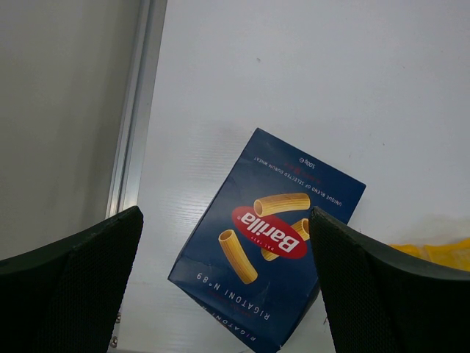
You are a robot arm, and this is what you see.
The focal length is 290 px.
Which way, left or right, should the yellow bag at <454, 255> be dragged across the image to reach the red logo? Left.
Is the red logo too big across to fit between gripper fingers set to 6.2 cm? Nope.
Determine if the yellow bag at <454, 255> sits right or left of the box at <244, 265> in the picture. Right.
